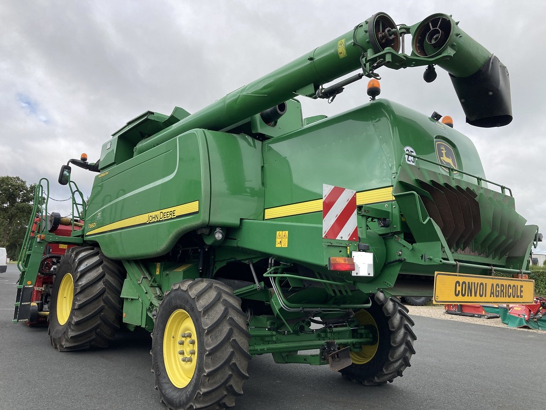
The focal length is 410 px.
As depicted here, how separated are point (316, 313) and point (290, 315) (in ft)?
1.18

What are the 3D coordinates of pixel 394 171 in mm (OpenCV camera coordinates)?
(957, -260, 3264)

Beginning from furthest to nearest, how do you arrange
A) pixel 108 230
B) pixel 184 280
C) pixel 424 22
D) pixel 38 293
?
pixel 38 293
pixel 108 230
pixel 184 280
pixel 424 22

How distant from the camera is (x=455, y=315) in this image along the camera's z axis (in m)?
14.1

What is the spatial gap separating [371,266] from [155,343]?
2272mm

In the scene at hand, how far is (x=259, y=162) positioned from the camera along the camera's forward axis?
451cm

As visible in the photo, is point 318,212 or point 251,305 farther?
point 251,305

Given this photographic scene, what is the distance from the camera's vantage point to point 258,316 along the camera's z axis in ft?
13.5

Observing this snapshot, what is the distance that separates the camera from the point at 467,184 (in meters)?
3.66

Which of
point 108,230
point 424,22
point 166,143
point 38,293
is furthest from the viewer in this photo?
point 38,293

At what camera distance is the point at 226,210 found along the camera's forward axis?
407 cm

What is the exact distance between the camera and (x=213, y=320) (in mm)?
3439

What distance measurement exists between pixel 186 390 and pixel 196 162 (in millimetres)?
2095

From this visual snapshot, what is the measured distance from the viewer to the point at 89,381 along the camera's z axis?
442 centimetres

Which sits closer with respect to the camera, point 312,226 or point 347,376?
point 312,226

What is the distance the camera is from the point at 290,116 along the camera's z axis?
501 centimetres

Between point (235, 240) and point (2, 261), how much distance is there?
70.6 ft

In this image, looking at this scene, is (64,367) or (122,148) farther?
(122,148)

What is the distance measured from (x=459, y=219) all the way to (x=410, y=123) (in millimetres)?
925

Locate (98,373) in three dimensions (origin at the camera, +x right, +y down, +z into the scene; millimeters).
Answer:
(-2005, 1932, 4754)

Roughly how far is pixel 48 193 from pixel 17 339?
2.43m

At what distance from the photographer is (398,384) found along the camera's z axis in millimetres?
4992

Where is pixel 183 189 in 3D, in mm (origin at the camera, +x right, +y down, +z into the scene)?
(-925, -163, 4266)
